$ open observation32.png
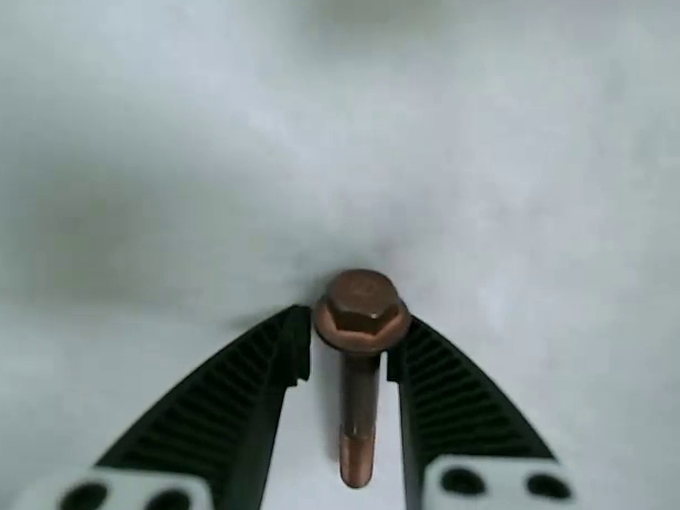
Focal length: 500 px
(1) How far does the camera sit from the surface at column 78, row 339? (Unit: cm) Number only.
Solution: 13.3
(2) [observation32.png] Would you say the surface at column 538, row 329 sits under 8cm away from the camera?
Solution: Nope
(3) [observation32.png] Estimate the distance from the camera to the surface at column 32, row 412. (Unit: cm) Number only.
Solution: 14.8
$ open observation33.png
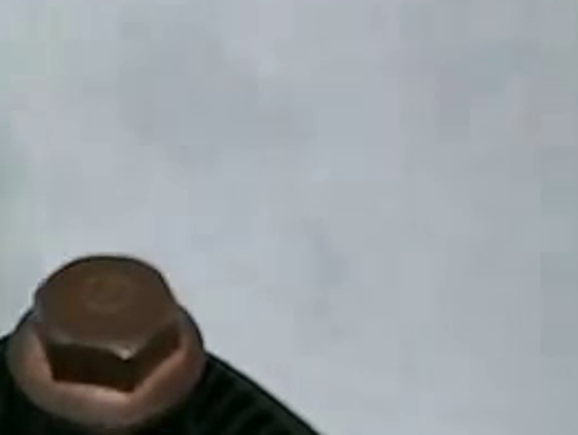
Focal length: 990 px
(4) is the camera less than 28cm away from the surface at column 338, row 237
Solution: Yep
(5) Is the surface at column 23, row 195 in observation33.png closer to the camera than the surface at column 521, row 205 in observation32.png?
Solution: Nope
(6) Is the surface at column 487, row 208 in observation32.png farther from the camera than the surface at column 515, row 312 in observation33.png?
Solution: Nope
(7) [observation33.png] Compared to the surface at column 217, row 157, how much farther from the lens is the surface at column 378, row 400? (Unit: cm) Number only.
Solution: 3.1
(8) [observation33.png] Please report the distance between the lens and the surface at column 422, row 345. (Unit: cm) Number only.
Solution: 16.3
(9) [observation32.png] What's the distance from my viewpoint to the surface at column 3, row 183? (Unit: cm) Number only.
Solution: 10.8
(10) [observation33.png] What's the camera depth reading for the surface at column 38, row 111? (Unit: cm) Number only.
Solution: 12.9
